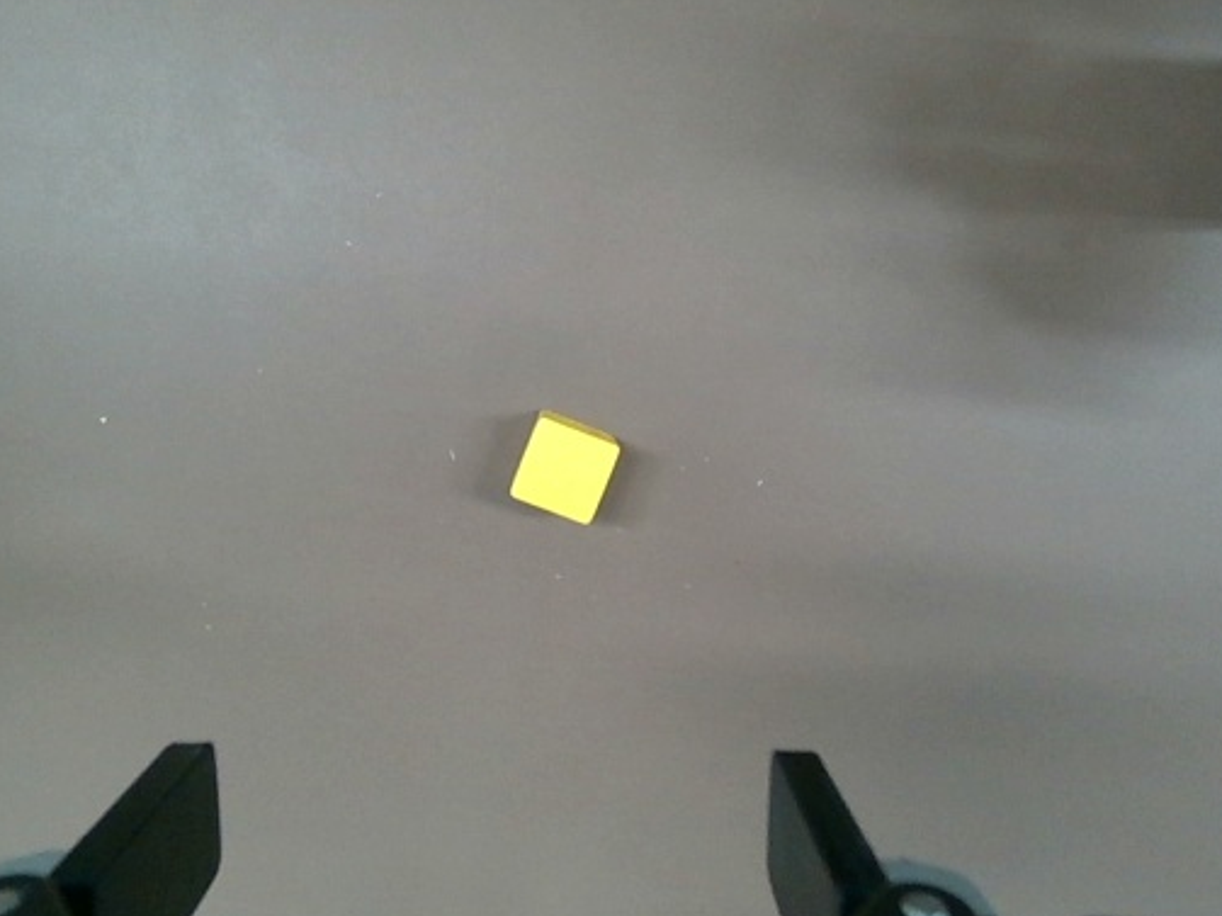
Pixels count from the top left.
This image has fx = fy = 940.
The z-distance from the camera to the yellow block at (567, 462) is 54 cm.
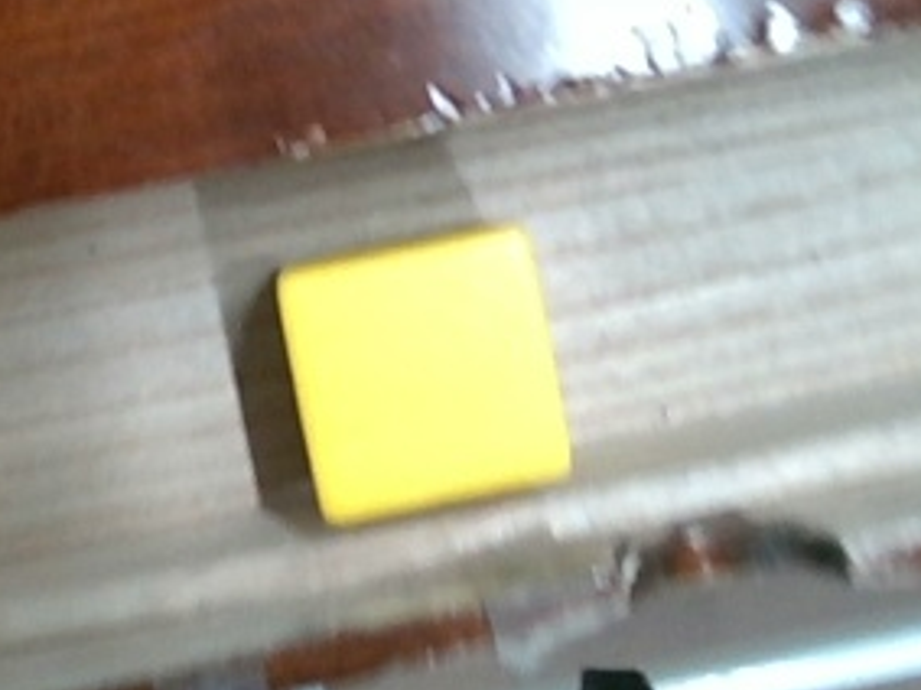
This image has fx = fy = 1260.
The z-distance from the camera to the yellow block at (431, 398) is 24 cm.
